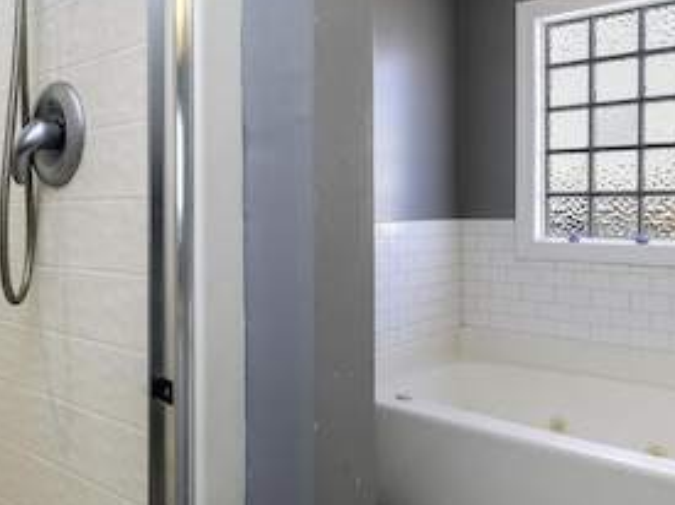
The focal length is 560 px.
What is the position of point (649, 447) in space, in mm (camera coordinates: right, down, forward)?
(1203, 749, 2365)

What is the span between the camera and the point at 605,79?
262cm

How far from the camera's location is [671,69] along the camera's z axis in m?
2.49

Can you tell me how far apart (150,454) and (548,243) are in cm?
234

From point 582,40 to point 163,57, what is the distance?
8.27 ft

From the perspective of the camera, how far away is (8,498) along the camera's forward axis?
1059mm

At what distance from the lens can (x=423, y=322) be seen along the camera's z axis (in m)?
2.64

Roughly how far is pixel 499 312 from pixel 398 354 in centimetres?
62

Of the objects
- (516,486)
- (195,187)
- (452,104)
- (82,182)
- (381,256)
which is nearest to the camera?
(195,187)

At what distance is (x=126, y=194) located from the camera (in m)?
0.81

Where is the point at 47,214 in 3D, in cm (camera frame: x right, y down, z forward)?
(-51, -7, 93)

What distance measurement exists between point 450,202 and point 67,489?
87.7 inches

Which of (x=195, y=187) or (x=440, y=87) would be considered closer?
(x=195, y=187)

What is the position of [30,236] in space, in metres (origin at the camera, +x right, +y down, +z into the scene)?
(-0.54, -0.03, 0.94)

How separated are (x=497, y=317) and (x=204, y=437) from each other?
2323 mm

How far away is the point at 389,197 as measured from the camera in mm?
2406

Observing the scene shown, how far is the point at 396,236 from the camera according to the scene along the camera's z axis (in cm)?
245

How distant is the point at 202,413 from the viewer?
67 centimetres

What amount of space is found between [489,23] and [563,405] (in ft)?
5.93

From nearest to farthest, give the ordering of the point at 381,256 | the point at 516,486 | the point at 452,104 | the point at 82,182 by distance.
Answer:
the point at 82,182
the point at 516,486
the point at 381,256
the point at 452,104

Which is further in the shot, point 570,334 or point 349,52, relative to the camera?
point 570,334

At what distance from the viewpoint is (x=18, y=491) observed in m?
1.04

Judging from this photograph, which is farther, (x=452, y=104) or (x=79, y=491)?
(x=452, y=104)
